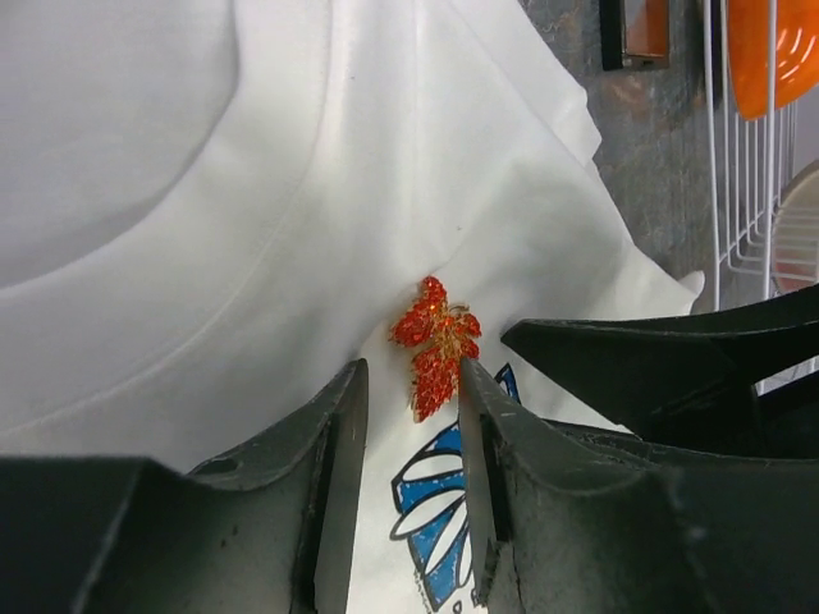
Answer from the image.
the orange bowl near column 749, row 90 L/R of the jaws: Right.
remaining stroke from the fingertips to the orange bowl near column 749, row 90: 0.244m.
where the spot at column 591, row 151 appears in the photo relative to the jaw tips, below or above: Above.
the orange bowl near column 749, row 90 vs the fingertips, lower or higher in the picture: Higher.
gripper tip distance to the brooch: 0.022m.
